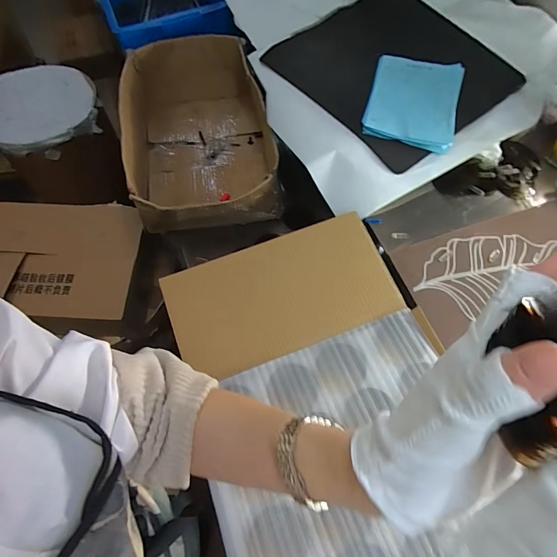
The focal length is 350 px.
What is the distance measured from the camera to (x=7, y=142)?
3.533 feet

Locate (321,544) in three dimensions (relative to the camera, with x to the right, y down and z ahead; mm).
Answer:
(46, 285, 380)

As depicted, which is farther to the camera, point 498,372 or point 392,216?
point 392,216

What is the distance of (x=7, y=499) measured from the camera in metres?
0.189

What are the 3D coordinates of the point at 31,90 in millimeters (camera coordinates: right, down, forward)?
(-829, -631, 1188)

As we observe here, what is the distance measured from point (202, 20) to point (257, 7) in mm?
147

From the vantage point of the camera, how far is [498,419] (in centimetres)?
13.3

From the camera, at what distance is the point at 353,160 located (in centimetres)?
57.4

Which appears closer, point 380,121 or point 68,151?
point 380,121

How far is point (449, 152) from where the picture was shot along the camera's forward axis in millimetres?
583

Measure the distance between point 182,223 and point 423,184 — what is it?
0.430 metres

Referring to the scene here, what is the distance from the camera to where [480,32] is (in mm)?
751

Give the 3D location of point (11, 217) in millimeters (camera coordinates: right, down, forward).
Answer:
(-665, -151, 883)

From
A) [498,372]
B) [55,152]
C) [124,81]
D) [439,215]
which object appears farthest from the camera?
[55,152]

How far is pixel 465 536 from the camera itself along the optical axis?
0.162m

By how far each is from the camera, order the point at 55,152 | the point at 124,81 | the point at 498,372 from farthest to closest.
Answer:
the point at 55,152 → the point at 124,81 → the point at 498,372

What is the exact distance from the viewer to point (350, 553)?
0.377 metres

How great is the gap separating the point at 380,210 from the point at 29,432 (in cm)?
51.5

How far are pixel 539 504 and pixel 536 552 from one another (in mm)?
17

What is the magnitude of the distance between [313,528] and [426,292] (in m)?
0.330

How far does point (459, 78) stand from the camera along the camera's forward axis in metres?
0.634

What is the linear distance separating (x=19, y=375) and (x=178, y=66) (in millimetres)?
801

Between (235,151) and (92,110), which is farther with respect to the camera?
(92,110)
